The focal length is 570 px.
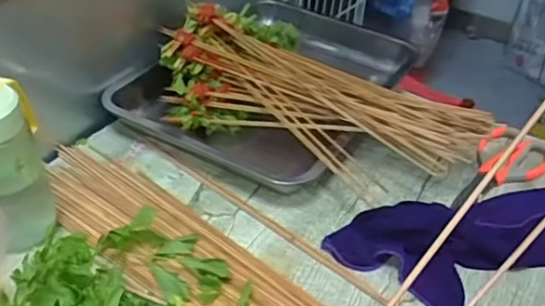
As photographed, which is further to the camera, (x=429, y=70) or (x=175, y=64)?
(x=429, y=70)

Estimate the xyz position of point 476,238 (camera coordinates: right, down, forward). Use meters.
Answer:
(0.206, 0.087, 0.574)

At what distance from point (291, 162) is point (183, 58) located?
0.678ft

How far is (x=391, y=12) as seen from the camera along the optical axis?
6.063 ft

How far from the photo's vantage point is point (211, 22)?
75.0cm

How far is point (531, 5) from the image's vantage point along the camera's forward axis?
2.552 m

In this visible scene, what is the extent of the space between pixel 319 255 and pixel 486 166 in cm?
26.0

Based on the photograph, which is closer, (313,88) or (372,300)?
(372,300)

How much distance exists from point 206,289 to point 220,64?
0.316 meters

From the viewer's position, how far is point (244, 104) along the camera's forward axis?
0.729 meters

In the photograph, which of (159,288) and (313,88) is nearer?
(159,288)

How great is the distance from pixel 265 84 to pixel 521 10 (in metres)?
2.235

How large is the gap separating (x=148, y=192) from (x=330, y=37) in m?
0.424

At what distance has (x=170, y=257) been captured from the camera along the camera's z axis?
1.800ft

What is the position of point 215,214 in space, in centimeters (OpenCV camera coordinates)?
(-6.2, 6.7, 62.0)

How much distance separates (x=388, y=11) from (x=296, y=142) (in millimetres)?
1273

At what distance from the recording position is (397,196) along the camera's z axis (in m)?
0.663

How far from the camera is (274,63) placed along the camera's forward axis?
758mm

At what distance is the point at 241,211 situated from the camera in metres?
0.626

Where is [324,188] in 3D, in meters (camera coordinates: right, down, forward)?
(0.060, 0.041, 0.662)

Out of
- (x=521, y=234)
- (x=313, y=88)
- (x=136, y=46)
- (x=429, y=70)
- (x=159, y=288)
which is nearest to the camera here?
(x=159, y=288)

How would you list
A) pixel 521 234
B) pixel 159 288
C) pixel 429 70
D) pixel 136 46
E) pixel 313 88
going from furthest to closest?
pixel 429 70, pixel 136 46, pixel 313 88, pixel 521 234, pixel 159 288

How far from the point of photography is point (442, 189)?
0.676 metres
